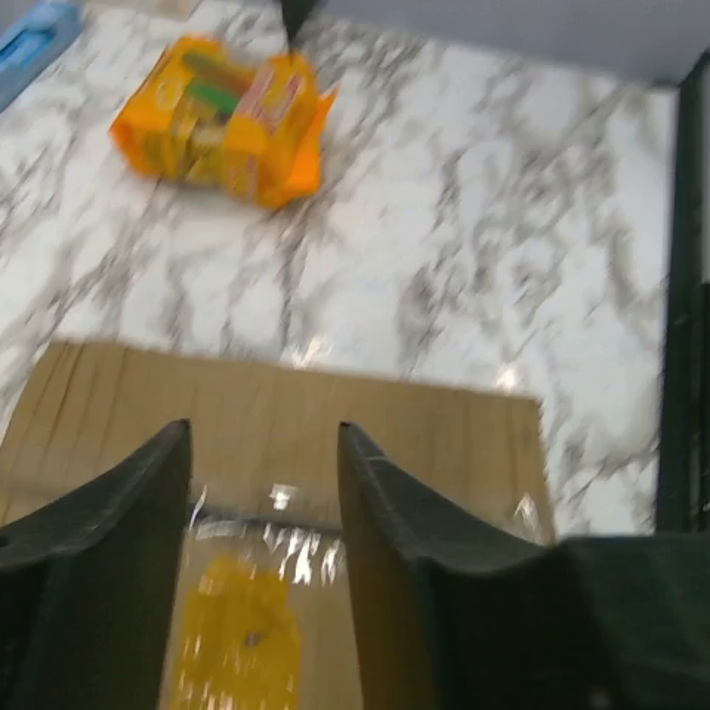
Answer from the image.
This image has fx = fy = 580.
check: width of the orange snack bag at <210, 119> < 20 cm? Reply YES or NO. YES.
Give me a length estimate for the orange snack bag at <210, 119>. 17.0 cm.
